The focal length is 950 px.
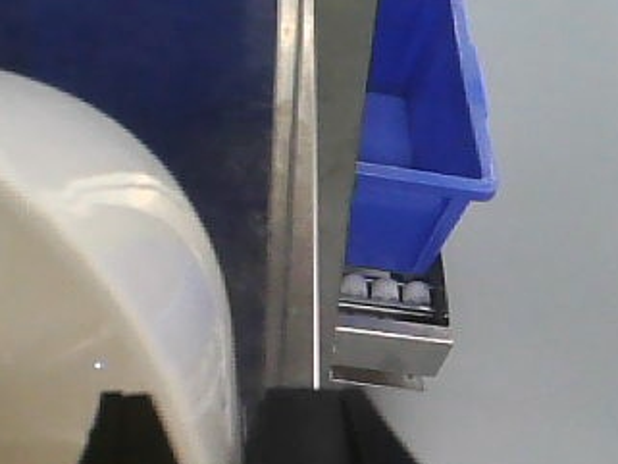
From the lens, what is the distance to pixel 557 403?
1.20 meters

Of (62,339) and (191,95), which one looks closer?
(62,339)

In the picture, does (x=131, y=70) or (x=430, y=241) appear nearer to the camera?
(x=131, y=70)

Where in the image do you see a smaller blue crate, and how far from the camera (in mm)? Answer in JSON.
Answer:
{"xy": [424, 137], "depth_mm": 1238}

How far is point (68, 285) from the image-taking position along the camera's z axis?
6.30 inches

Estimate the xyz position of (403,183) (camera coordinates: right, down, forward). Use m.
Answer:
(0.100, -0.051, 1.022)

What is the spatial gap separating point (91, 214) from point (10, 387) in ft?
0.24

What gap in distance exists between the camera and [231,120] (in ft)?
1.23

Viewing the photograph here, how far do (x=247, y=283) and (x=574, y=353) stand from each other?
1007 mm

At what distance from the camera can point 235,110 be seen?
37.9 centimetres

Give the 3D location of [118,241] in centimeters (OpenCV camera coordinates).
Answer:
(-2.1, 0.1, 10.6)

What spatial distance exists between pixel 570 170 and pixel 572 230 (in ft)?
0.39

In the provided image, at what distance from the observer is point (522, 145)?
4.932 ft

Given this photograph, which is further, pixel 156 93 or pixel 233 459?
pixel 156 93

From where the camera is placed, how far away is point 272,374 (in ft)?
0.91

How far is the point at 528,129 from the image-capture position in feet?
4.96

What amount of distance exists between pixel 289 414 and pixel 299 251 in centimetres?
21.5

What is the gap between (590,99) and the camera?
1.55 metres
